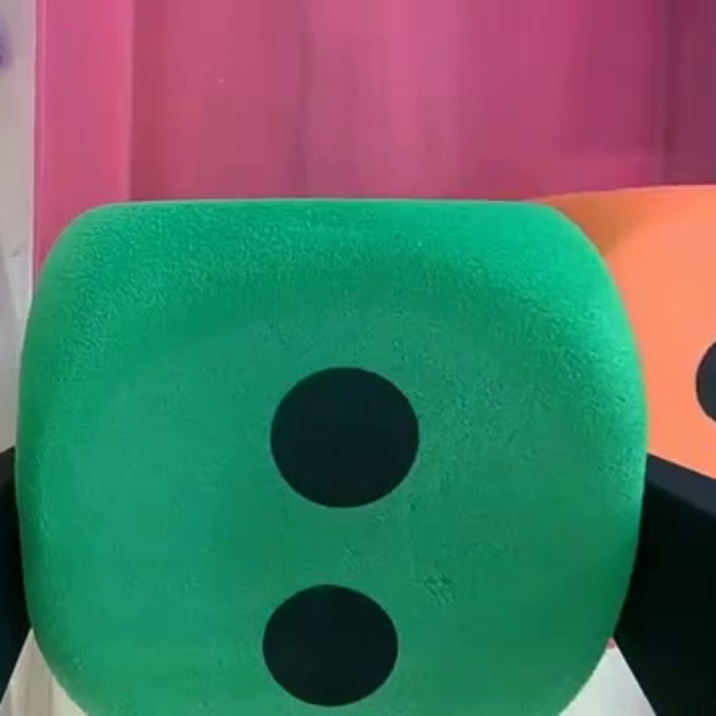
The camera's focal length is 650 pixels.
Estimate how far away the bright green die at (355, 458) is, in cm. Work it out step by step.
Actual span ≈ 7.3 cm
Endpoints: (18, 458), (643, 458)
Apparent span = 643 − 18 = 625 px
Depth = focal length × actual span / apparent span = 650 × 7.3 / 625 = 7.6 cm
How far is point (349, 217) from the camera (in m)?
0.071
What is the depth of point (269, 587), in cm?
7.8
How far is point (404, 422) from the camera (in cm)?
7.3
